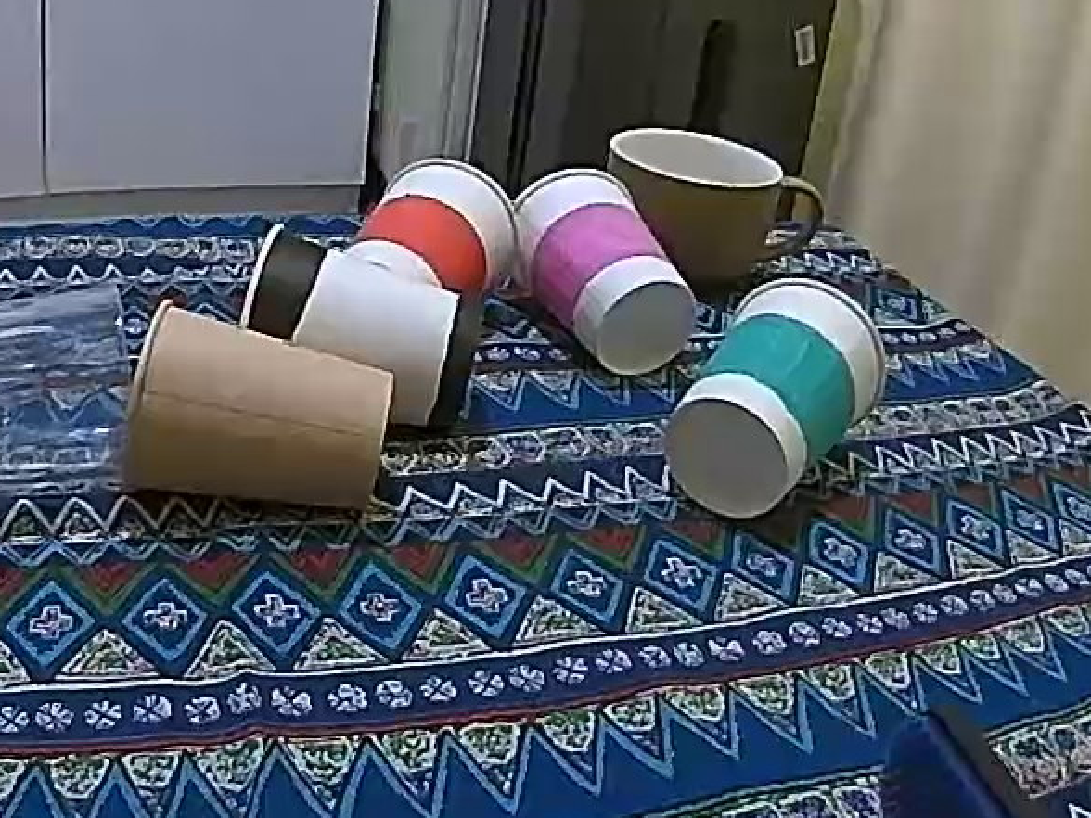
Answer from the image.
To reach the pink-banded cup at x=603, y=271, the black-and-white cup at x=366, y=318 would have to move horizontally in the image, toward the right.
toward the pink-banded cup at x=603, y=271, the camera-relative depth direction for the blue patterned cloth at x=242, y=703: farther
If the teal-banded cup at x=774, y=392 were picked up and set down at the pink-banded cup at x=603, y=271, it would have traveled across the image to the left.
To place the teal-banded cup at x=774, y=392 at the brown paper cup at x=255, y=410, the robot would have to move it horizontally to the left in the image.
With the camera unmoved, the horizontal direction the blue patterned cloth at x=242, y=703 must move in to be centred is right.
